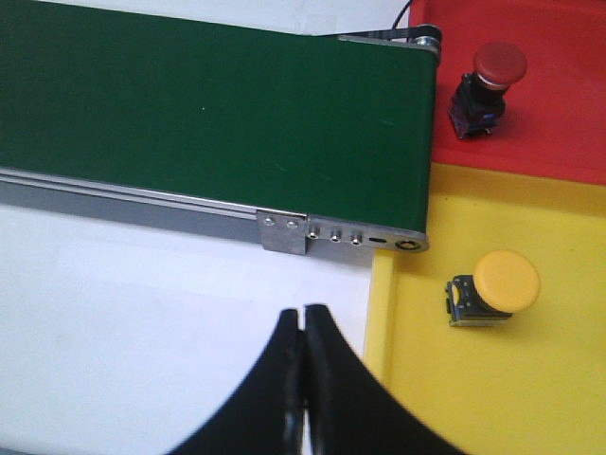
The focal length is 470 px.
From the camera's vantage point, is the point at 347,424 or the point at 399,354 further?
the point at 399,354

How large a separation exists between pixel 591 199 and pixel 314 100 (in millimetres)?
226

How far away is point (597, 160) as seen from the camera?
1.296 ft

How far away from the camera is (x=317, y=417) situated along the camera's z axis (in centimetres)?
7.7

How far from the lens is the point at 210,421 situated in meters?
0.070

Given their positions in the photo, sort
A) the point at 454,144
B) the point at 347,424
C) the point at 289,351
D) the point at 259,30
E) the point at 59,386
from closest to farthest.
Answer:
the point at 347,424
the point at 289,351
the point at 59,386
the point at 259,30
the point at 454,144

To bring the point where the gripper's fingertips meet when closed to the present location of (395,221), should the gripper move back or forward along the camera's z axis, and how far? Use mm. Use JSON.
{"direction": "forward", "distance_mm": 183}

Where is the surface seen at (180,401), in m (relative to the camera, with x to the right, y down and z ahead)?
(-0.082, 0.126, 0.321)

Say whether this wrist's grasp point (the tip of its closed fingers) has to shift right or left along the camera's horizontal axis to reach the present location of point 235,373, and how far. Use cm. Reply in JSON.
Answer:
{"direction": "left", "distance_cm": 4.8}

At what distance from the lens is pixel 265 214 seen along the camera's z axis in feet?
1.006

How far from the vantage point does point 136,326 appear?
341mm

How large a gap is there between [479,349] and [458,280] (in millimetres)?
58

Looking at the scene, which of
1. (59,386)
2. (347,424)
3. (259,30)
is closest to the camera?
(347,424)

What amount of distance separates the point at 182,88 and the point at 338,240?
0.159m

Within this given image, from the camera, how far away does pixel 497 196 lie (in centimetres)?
37.6

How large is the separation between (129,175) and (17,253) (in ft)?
0.426

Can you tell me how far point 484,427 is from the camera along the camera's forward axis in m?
0.314

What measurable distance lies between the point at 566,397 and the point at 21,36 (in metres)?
0.475

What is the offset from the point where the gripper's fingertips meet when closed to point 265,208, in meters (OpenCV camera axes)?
(-0.025, -0.037, 0.187)

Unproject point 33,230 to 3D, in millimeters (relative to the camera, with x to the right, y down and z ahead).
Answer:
(-210, 11, 372)

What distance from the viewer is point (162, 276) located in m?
0.357

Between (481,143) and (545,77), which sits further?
(545,77)

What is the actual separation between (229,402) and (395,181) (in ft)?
0.832

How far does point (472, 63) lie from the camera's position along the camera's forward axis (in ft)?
1.438

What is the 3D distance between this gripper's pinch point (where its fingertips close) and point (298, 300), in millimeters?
236

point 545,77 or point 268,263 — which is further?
point 545,77

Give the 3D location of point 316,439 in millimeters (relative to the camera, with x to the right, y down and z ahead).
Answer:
(3, 36, 76)
